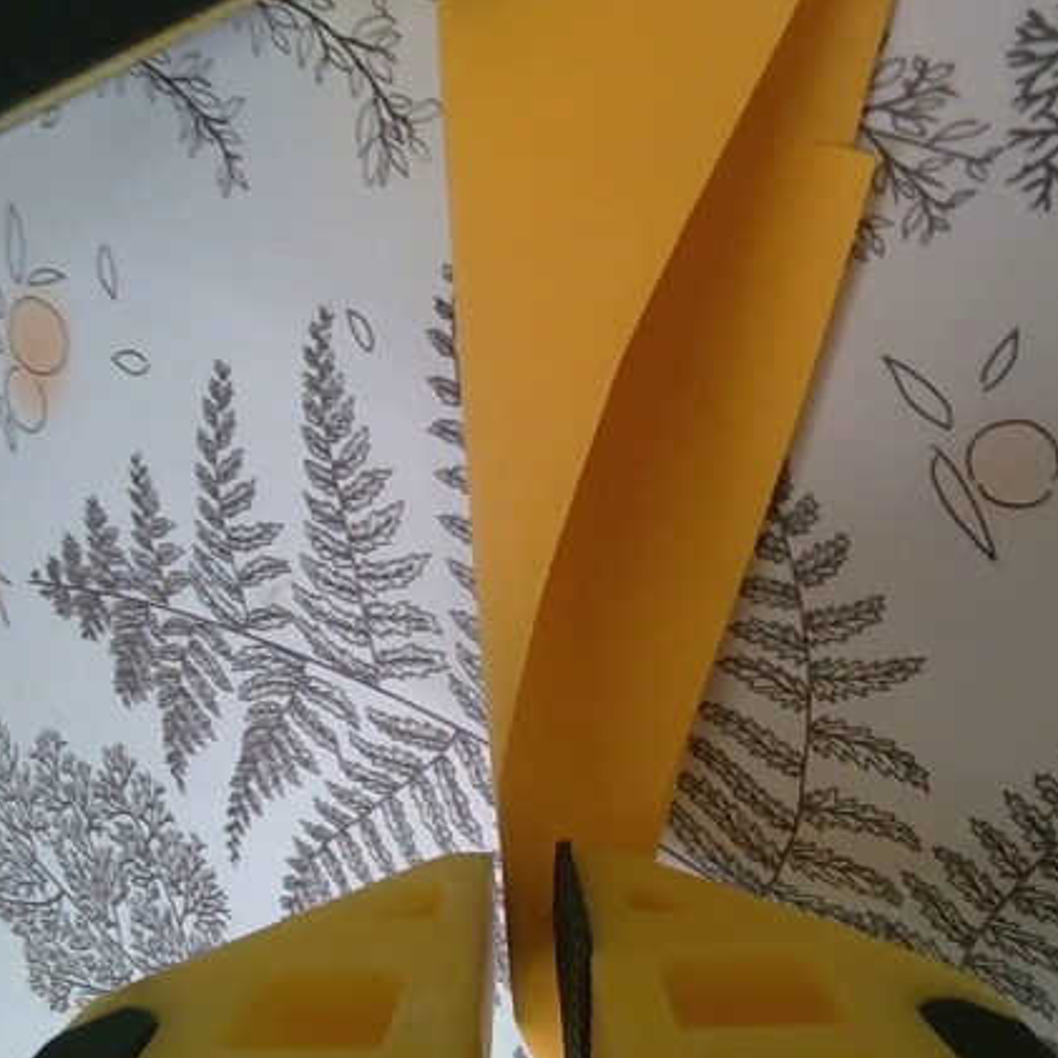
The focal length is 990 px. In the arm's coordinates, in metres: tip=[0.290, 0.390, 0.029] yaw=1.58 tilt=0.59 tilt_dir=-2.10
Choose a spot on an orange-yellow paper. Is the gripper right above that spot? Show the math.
Orange-yellow paper: at (659, 74)
Going straight down, the gripper lands at: (568, 858)
Offset right in the picture: about 0.009 m
Offset up in the picture: about 0.075 m
Picture right, in the arm's axes = (cos(yaw), sin(yaw)) = (cos(1.58), sin(1.58)) = (-0.009, 1.000)
Picture up, in the arm's axes = (-sin(yaw), cos(yaw)) = (-1.000, -0.009)
Move = offset right * picture right + offset up * picture up = 0.009 * (-0.009, 1.000) + 0.075 * (-1.000, -0.009) = (-0.075, 0.008) m
Goal = tip + move = (0.290, 0.390) + (-0.075, 0.008) = (0.215, 0.398) m
Distance to move = sqrt((-0.075)^2 + 0.008^2) = 0.075 m
Lined up (within 0.02 m)? 0.075 >= 0.02, so no
